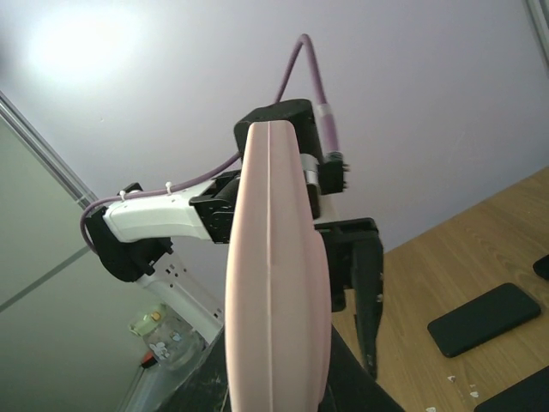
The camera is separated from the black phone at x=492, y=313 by 49.1 centimetres.
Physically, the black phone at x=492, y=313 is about 14.6 centimetres in length.
